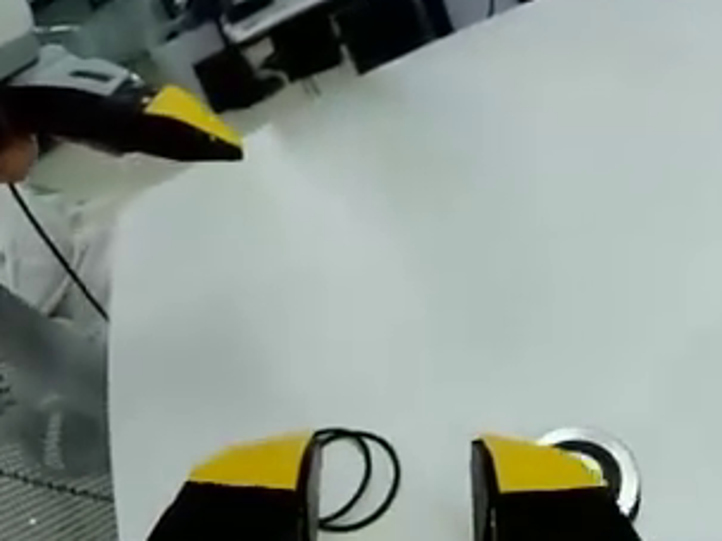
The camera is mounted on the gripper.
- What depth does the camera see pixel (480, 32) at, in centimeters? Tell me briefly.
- I'd estimate 54.2 centimeters.
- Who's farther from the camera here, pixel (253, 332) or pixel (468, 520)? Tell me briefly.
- The more distant is pixel (253, 332).
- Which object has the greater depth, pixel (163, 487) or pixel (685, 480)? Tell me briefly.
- Pixel (163, 487) lies farther out.
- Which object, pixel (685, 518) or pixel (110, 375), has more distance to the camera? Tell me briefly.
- Pixel (110, 375) is more distant.
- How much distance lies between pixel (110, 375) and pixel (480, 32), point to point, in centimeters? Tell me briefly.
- My estimate is 52.7 centimeters.
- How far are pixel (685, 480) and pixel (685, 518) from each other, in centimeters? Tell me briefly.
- It's about 1.4 centimeters.
